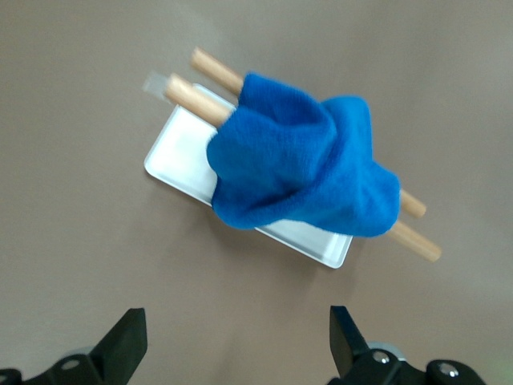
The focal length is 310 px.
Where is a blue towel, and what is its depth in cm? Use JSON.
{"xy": [289, 156], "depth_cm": 19.9}
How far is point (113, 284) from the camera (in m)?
0.285
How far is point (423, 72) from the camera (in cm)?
44.3
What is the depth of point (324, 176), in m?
0.207
